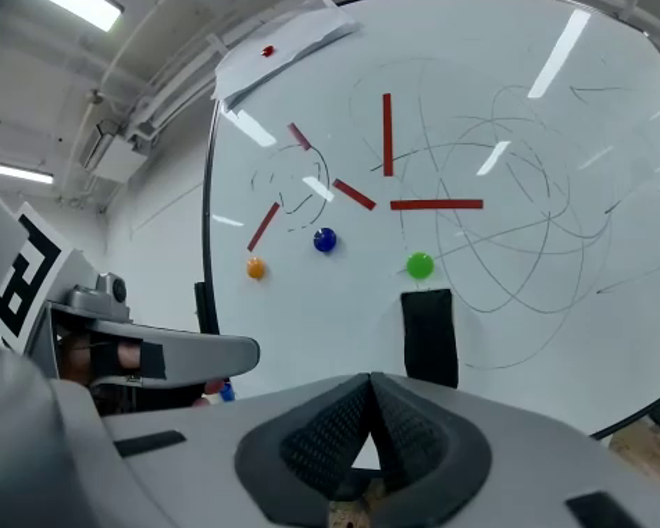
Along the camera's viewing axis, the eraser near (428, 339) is 184 millimetres out.
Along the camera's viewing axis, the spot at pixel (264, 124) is 319 millimetres out.
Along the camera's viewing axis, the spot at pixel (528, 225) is 167 millimetres out.
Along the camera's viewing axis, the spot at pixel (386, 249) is 232 millimetres out.
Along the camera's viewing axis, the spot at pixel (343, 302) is 250 millimetres out.
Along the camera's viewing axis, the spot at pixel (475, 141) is 192 millimetres out.
